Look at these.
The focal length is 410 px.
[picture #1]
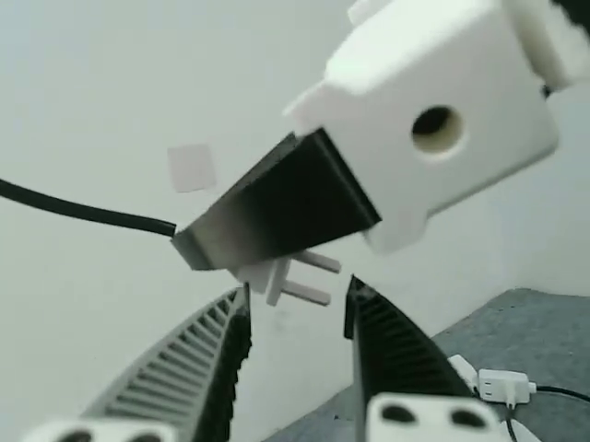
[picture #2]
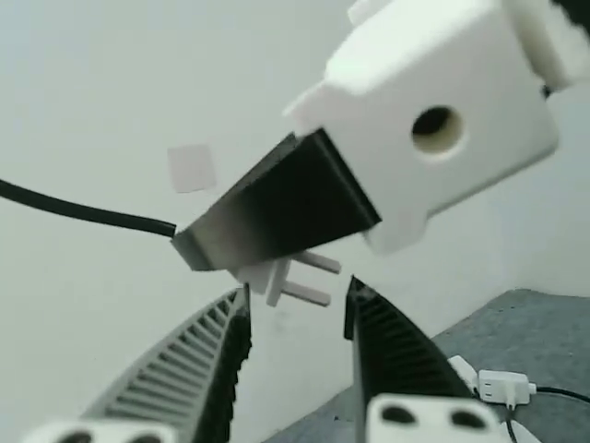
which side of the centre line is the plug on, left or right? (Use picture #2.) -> right
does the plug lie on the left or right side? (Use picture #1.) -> right
